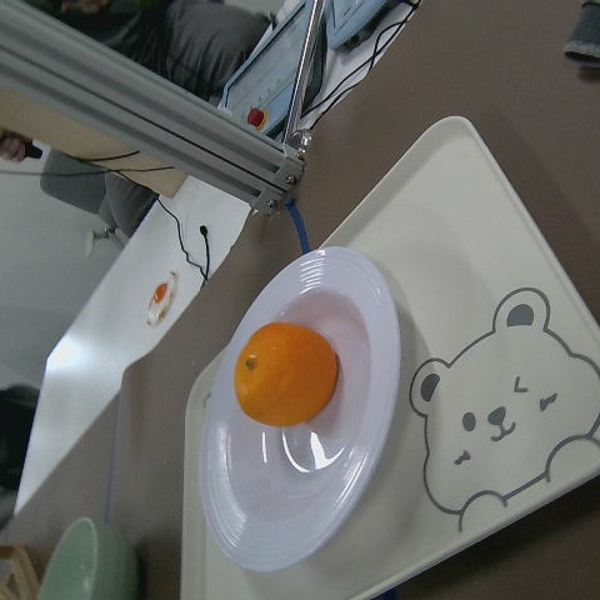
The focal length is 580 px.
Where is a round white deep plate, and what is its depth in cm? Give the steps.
Pixel: (279, 486)
Edge pixels: (252, 569), (348, 249)
Size in the image = sqrt((348 - 252)^2 + (569 - 249)^2) = 334 px
True size ≈ 22.7 cm
Distance from the camera = focal length * true size / size in the image = 580 * 22.7 / 334 = 39.4 cm
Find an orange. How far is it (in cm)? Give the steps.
Pixel: (288, 365)
Edge pixels: (273, 425), (297, 326)
Size in the image = sqrt((297 - 273)^2 + (425 - 326)^2) = 102 px
True size ≈ 7.1 cm
Distance from the camera = focal length * true size / size in the image = 580 * 7.1 / 102 = 40.4 cm
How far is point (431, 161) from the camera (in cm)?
41.9
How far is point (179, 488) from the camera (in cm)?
55.2
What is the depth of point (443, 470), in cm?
31.8
